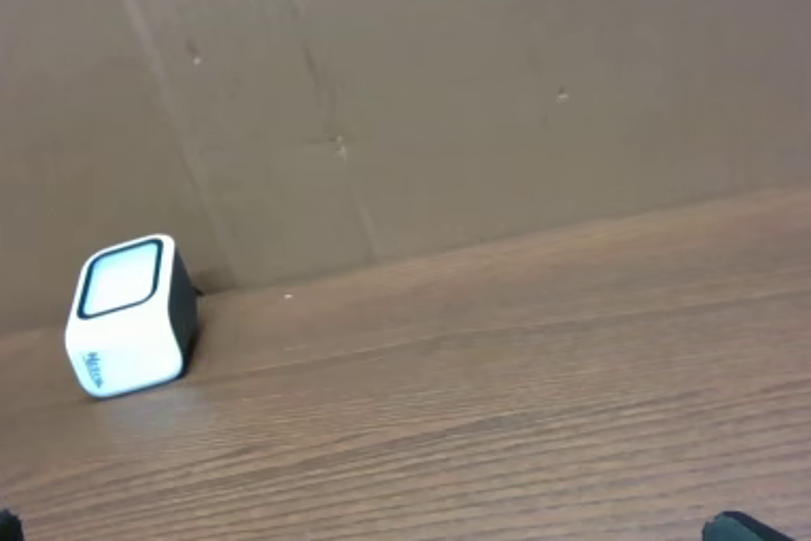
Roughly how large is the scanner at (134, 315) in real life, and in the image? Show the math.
Actual span ≈ 12.1 cm
Endpoints: (64, 337), (198, 297)
Apparent span = √((198 − 64)² + (337 − 297)²) = 140 px
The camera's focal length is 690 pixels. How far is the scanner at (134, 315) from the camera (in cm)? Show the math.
Depth = focal length × actual span / apparent span = 690 × 12.1 / 140 = 59.6 cm
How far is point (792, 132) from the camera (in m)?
0.55
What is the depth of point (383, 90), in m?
0.59
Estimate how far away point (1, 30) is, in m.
0.62
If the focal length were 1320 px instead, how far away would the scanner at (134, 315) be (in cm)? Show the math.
Depth = focal length × actual span / apparent span = 1320 × 12.1 / 140 = 114.1 cm
